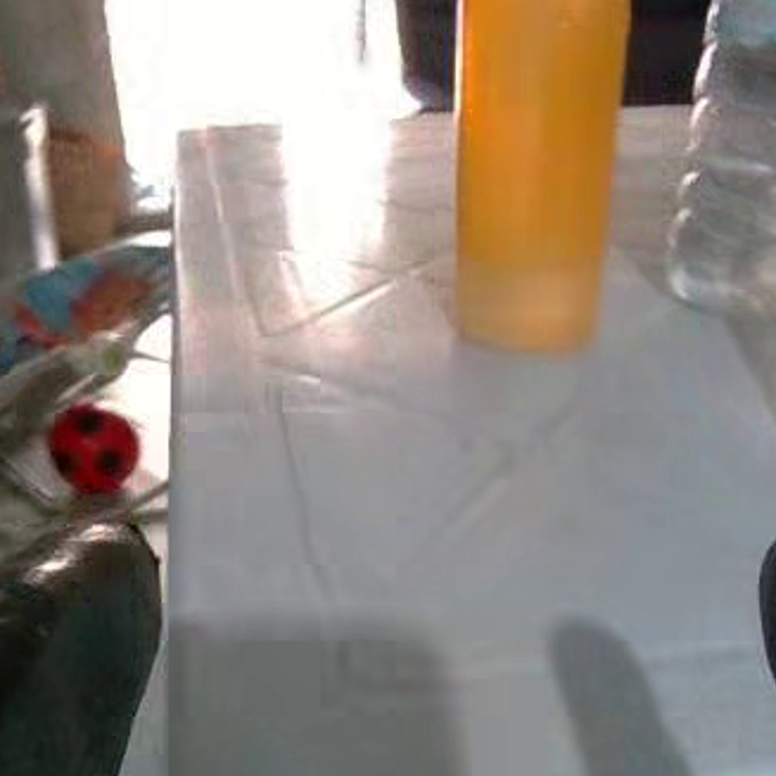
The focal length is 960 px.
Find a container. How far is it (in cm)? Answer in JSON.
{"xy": [546, 17], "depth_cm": 27.4}
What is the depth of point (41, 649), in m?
0.072
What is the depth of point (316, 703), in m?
0.169
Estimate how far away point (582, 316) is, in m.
0.328
